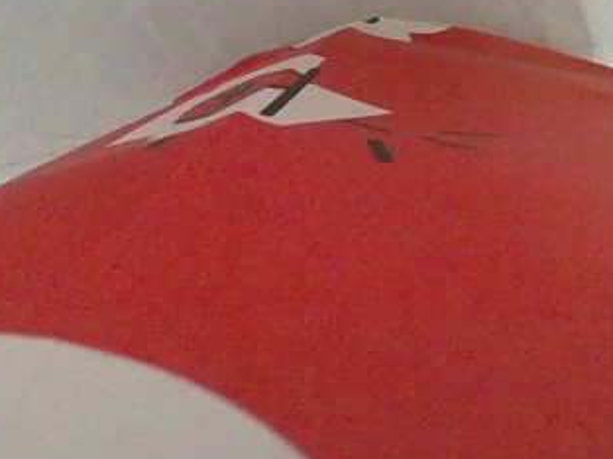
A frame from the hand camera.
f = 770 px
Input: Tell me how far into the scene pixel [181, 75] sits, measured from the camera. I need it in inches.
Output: 8.2
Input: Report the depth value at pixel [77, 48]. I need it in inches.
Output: 8.2
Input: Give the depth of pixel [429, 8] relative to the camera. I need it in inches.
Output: 7.7
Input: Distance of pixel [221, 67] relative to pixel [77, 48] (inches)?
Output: 1.6
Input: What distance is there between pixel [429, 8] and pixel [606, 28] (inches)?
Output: 1.8
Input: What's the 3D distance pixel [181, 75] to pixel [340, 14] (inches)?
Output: 1.8
